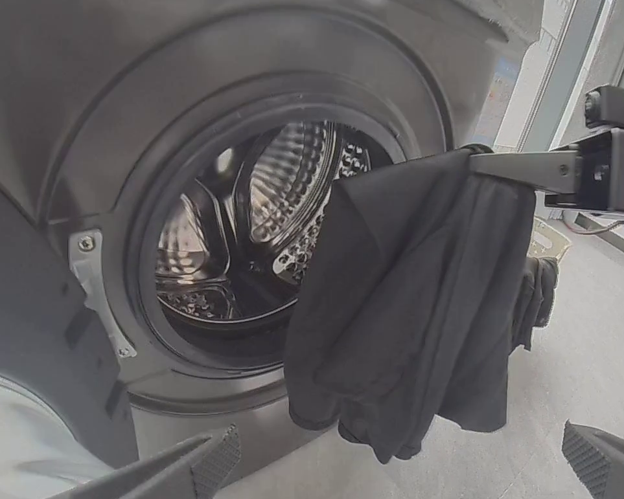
Q1. I want to know how far point <265, 480> is from point <486, 300>. Measure in centimeters. Number only.
A1. 55.8

Q2. What's the depth of point <427, 264> in this frame, in centimeters? Number only.
A2. 21.5

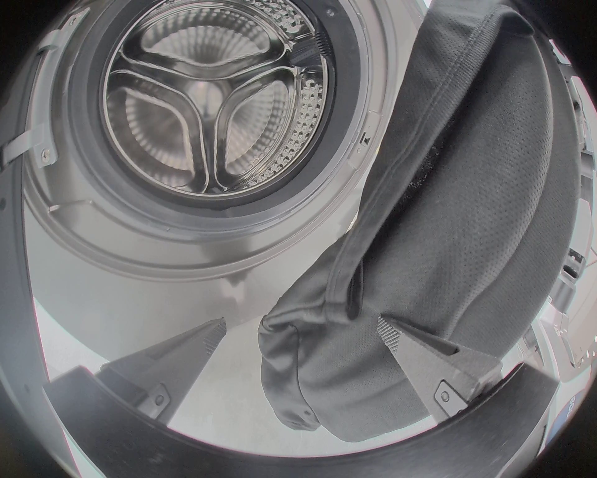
Q3. I want to know how far point <187, 292> is from point <303, 215>. Measure in centimeters. Number only.
A3. 20.9

Q4. What's the depth of point <272, 138> in this frame, in centimeters? Number only.
A4. 42.8

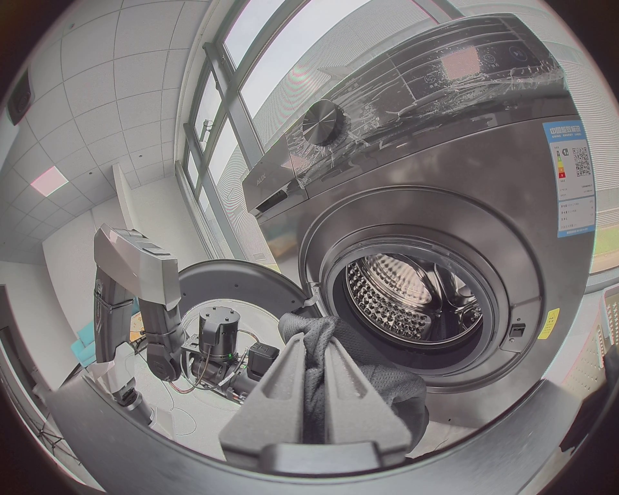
Q5. I want to know how far point <256, 276> is from point <375, 333>. Measure in centimeters. Number only.
A5. 33.0

Q6. What's the depth of point <256, 276> in this frame, in centimeters? Number only.
A6. 34.3

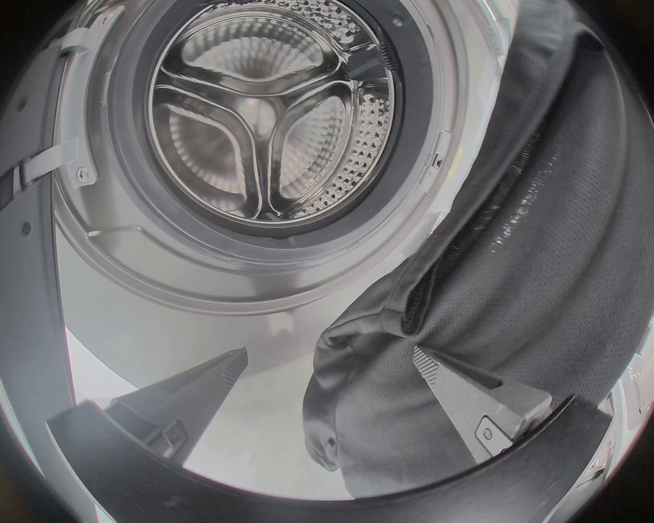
Q7. I want to know how far point <258, 112> is from point <233, 128>. Measure in centimeters. Number only.
A7. 6.0

Q8. What's the depth of point <219, 257> in this frame, in centimeters? Number only.
A8. 14.3

